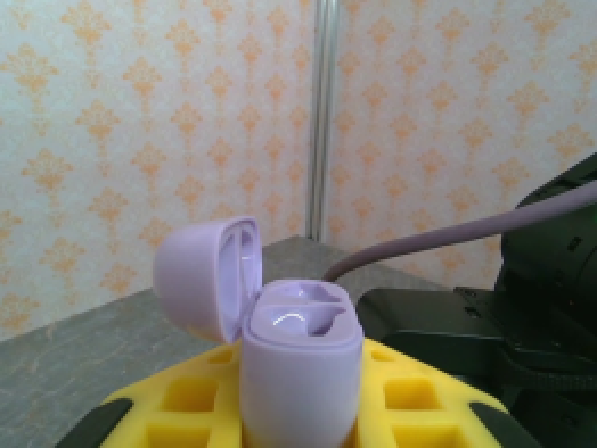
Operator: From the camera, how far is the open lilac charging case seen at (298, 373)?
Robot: Approximately 2.1 inches
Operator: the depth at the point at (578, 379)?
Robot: Approximately 5.3 inches
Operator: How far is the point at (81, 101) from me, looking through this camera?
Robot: Approximately 19.4 inches
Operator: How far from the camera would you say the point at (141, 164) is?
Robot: Approximately 22.8 inches
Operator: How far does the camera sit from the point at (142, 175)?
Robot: Approximately 23.1 inches
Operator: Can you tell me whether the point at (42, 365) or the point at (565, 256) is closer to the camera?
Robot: The point at (565, 256)
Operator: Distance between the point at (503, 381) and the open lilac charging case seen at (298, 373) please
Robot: Approximately 5.0 inches
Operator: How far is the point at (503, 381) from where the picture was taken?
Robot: Approximately 5.6 inches
